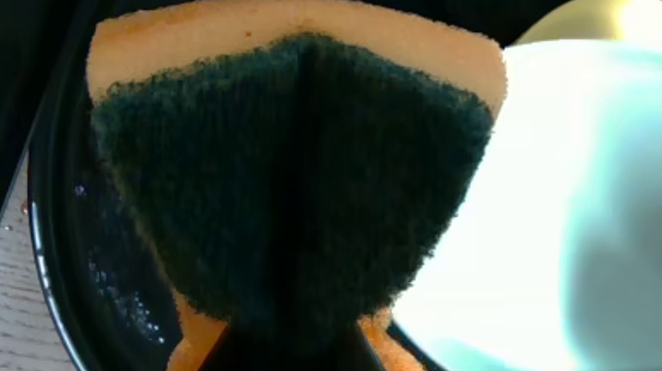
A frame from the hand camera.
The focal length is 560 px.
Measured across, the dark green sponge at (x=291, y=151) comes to 5 cm.
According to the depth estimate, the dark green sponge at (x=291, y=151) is 7 cm from the camera.
